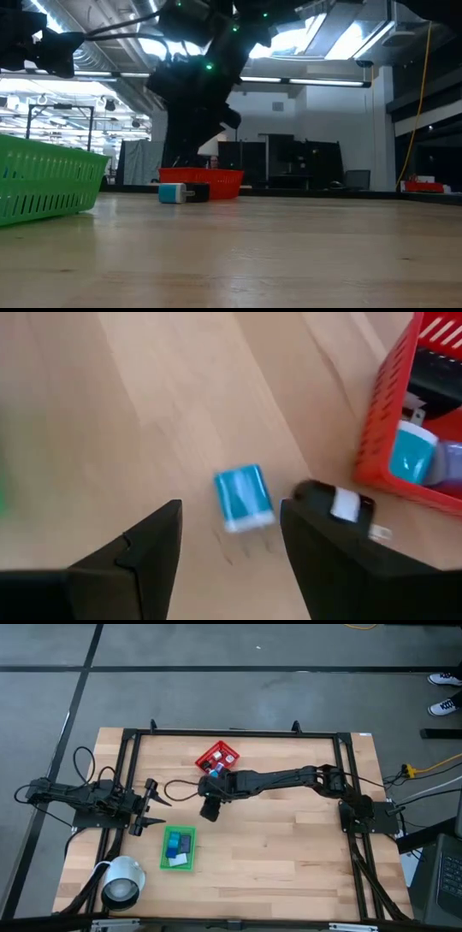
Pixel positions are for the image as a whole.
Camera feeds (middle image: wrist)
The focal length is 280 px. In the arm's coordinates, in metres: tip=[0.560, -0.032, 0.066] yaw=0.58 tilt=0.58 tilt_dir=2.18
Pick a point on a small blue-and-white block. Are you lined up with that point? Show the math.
Small blue-and-white block: pixel (243, 498)
Where the gripper would land: (230, 515)
Error right in the picture ≈ 0.007 m
Error up in the picture ≈ 0.009 m
Picture right, in the arm's axes = (cos(yaw), sin(yaw)) = (cos(0.58), sin(0.58)) = (0.836, 0.548)
Picture up, in the arm's axes = (-sin(yaw), cos(yaw)) = (-0.548, 0.836)
Move = error right × picture right + error up × picture up = 0.007 × (0.836, 0.548) + 0.009 × (-0.548, 0.836) = (0.001, 0.011) m
Goal = tip + move = (0.560, -0.032) + (0.001, 0.011) = (0.561, -0.021) m
Length of the move = √(0.001² + 0.011²) = 0.011 m
Lined up (within 0.02 m)? 0.011 < 0.02, so yes
